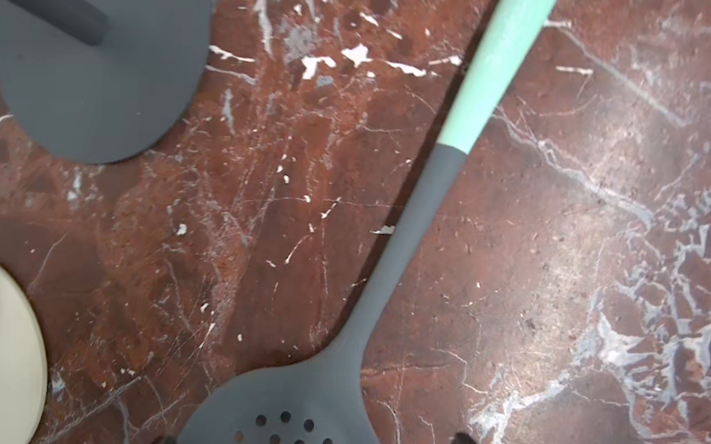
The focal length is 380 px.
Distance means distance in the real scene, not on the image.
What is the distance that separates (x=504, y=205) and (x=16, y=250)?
0.280 m

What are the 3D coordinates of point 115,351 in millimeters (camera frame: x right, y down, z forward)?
(-142, 72, 209)

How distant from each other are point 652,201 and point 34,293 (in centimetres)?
33.2

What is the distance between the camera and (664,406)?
0.185 m

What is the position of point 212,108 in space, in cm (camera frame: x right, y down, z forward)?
(-7.8, -5.7, 20.2)

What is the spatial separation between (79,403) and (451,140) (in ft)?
0.829

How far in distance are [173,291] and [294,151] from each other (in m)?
0.101

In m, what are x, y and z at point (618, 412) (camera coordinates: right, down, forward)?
(0.120, 0.083, 0.186)

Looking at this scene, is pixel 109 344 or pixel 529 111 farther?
pixel 109 344

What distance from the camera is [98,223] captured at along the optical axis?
0.209 m

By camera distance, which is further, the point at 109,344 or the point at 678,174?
the point at 109,344

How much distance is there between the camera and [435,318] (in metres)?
0.193

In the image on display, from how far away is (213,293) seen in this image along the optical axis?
204 millimetres

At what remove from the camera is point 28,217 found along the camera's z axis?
0.700 ft

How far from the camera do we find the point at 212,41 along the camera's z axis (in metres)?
0.202

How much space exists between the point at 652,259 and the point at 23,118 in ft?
1.101

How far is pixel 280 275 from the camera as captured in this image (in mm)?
200

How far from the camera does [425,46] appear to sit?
7.58 inches

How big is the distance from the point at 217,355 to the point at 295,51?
6.24 inches

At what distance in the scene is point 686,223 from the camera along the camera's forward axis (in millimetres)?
183
